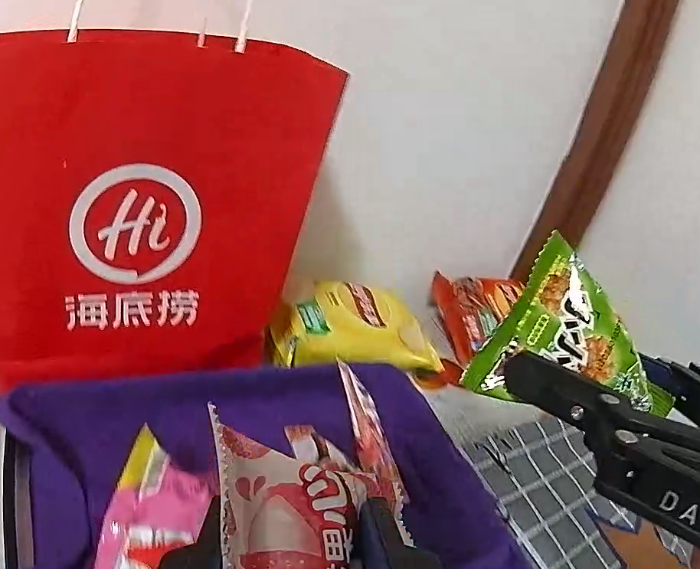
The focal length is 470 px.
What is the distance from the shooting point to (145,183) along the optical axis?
257mm

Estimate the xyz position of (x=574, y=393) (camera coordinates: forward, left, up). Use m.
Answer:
(0.151, -0.080, -0.034)

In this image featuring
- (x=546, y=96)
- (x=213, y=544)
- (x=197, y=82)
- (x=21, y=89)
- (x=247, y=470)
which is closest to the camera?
(x=213, y=544)

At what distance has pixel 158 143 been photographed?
0.247 m

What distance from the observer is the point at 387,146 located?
0.494m

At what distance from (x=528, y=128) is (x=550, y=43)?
125mm

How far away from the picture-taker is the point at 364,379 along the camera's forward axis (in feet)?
1.346

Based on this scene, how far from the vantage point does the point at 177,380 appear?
0.330 m

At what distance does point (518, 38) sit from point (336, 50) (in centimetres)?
24.0

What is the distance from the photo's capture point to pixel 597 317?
172mm

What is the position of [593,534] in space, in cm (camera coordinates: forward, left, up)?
(37.0, -24.8, -22.6)

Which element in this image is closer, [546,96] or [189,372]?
[189,372]

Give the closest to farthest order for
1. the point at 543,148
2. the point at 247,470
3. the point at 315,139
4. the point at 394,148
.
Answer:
1. the point at 247,470
2. the point at 315,139
3. the point at 394,148
4. the point at 543,148

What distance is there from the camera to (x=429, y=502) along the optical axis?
33.6 centimetres

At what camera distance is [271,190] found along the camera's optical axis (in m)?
0.298

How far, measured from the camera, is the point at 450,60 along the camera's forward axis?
466 mm

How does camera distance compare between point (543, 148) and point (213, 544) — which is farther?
point (543, 148)

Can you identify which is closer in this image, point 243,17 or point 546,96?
point 243,17

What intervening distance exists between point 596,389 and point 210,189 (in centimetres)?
23.6

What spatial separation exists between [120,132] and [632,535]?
56.9 centimetres

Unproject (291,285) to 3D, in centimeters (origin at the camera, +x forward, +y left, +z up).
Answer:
(46.6, 5.8, 0.0)

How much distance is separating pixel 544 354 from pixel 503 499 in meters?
0.260

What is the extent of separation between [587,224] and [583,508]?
16.50 inches
